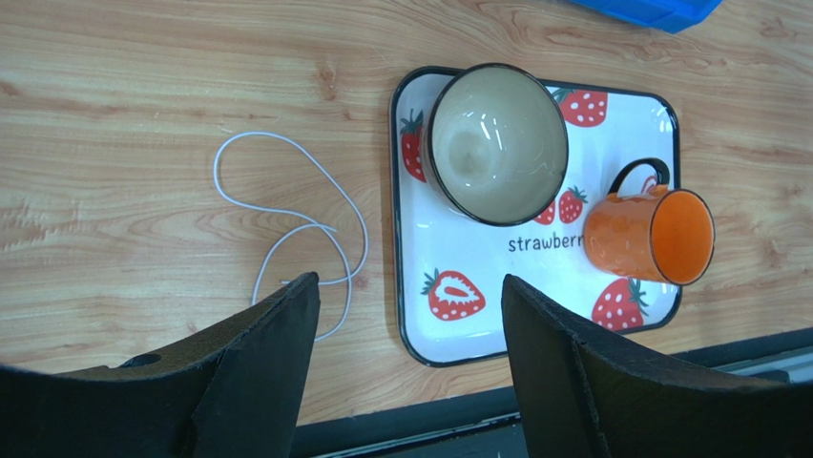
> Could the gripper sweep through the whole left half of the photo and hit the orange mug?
no
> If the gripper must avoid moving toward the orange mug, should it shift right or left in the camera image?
left
